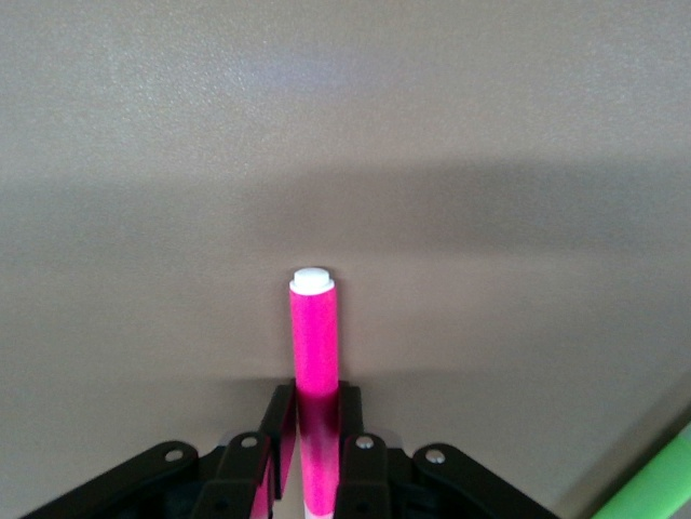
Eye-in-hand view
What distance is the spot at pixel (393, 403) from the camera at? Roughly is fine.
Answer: 16 cm
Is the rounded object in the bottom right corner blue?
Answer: No, it's green.
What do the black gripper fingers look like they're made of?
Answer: Black plastic, with metal fasteners.
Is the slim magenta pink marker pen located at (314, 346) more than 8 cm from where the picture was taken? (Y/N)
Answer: Y
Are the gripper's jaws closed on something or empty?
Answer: Closed around a pink object.
